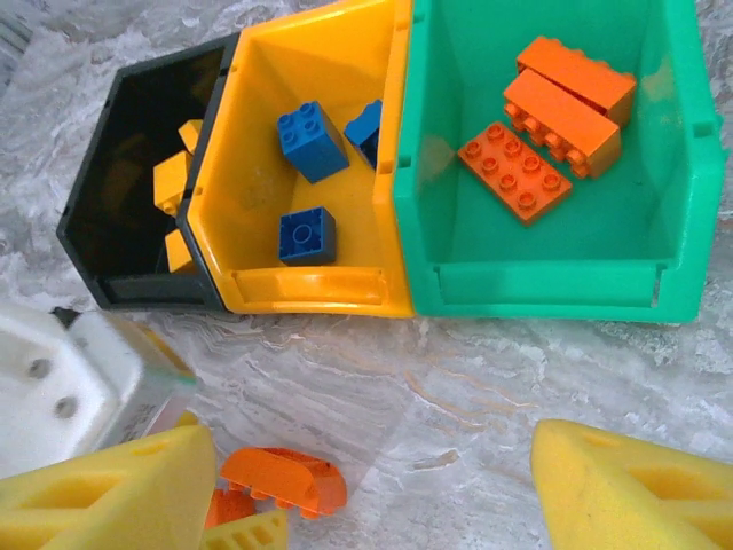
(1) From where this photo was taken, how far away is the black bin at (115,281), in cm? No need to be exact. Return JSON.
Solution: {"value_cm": 31}
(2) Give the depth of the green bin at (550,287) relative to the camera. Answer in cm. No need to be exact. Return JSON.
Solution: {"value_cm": 20}
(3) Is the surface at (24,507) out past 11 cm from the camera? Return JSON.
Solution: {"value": false}
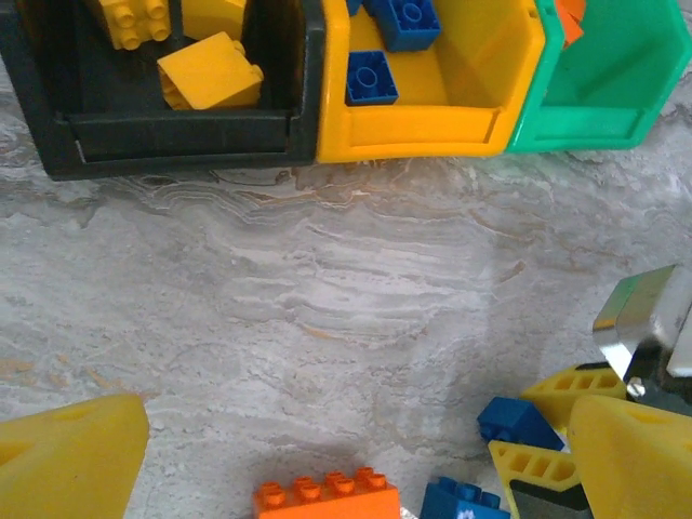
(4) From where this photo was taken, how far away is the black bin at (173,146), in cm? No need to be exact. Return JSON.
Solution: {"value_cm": 19}
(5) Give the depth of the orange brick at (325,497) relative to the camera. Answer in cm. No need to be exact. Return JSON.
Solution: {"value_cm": 19}
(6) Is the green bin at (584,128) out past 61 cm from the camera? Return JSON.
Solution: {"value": false}
